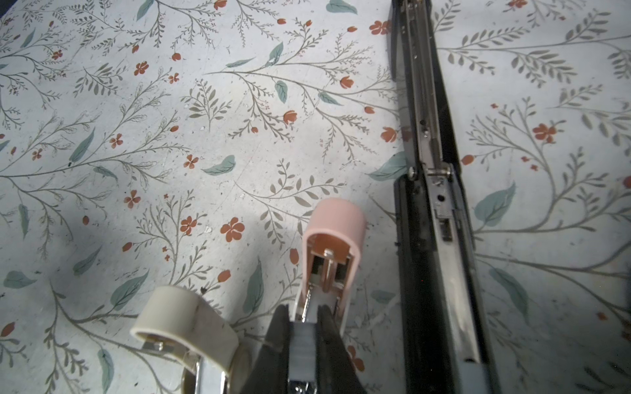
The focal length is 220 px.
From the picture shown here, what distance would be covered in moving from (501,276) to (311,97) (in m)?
0.168

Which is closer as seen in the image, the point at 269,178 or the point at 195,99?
the point at 269,178

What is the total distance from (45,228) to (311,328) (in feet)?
0.800

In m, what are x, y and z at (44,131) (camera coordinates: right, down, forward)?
(-0.261, -0.056, 0.222)

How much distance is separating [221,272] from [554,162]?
0.224 metres

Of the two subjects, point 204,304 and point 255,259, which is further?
point 255,259

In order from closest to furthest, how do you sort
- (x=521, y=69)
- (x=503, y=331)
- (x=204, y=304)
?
(x=204, y=304)
(x=503, y=331)
(x=521, y=69)

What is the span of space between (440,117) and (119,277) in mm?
238

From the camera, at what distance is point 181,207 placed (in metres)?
0.171

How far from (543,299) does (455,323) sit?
0.064 m

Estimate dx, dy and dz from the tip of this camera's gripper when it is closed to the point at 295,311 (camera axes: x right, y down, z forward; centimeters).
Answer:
(-0.3, 0.2, 0.8)

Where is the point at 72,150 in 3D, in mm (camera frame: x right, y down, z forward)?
(-217, -37, 208)

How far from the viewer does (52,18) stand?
0.286m

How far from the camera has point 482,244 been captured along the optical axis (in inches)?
5.13

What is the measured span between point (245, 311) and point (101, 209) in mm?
147

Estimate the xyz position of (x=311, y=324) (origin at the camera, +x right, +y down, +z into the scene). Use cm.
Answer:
(0.3, 4.6, 8.2)

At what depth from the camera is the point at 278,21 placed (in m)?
0.216

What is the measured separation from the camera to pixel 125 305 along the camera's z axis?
0.506 ft

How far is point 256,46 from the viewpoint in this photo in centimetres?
21.1

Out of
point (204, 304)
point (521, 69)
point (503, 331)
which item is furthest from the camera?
point (521, 69)

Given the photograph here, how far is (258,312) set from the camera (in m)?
0.139

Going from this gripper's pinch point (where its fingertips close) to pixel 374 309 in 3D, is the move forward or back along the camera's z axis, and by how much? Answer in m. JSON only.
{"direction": "forward", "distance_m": 0.035}

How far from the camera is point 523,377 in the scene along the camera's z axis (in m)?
0.110

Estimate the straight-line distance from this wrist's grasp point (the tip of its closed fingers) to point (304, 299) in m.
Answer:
0.007

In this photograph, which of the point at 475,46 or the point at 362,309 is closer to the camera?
the point at 362,309

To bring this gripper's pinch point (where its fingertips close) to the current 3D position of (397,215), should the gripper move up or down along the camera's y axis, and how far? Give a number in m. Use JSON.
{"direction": "up", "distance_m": 0.036}

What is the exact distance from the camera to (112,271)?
0.164 m
